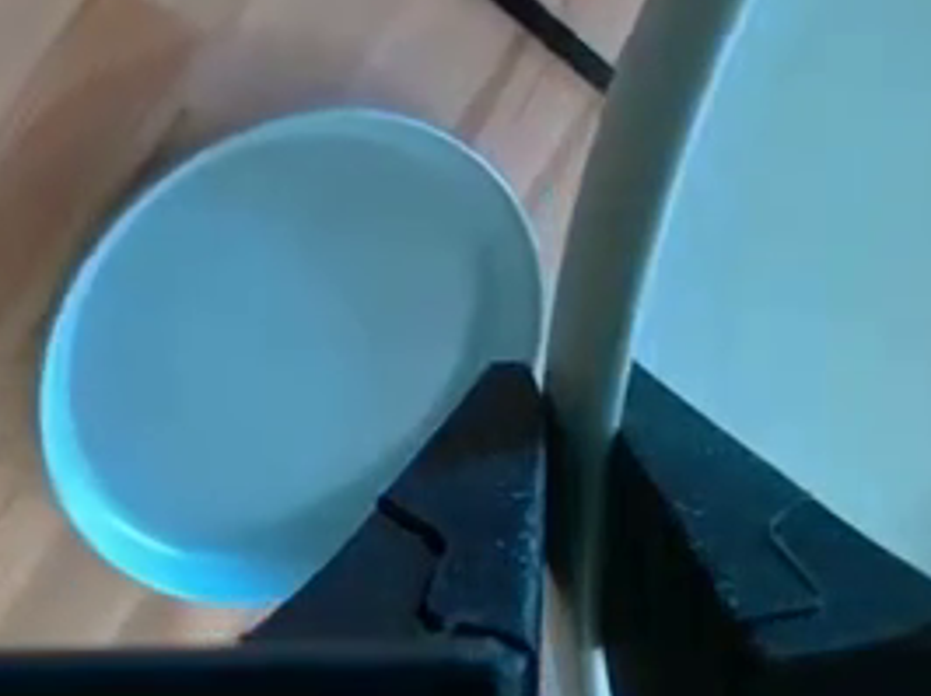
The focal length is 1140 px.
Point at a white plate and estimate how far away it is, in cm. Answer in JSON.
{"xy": [306, 288], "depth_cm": 40.3}
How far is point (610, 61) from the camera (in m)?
0.439
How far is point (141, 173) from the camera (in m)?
0.359
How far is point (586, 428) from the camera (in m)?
0.091
